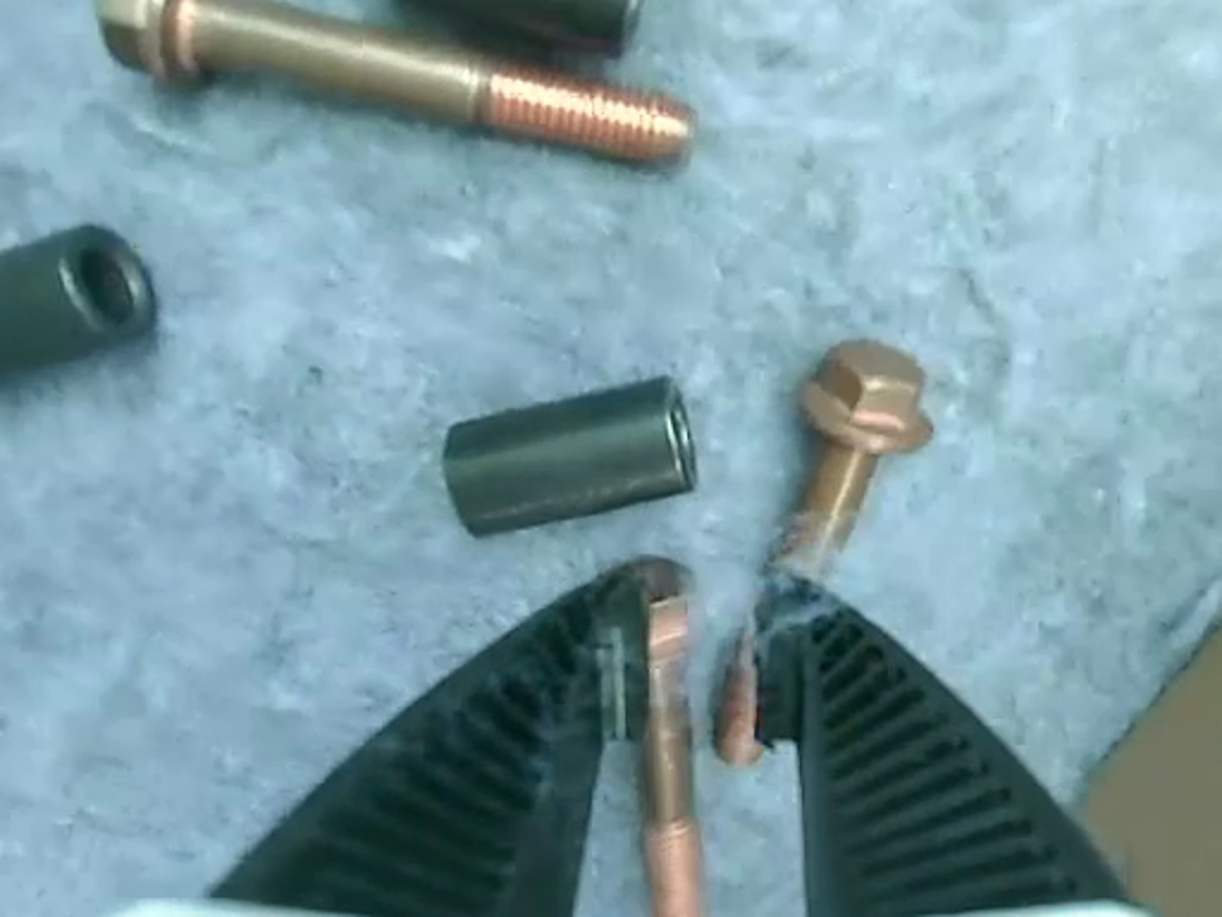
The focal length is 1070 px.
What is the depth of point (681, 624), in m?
0.167
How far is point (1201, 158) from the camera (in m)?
0.150
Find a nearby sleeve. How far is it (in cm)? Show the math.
Location: (571, 452)
Edges: (446, 486), (691, 430)
Span in the image = √((691 - 446)² + (486 - 430)²) = 251 px
True span ≈ 3.6 cm
Depth = focal length · true span / span in the image = 1070 · 3.6 / 251 = 15.3 cm
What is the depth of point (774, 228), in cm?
15.5
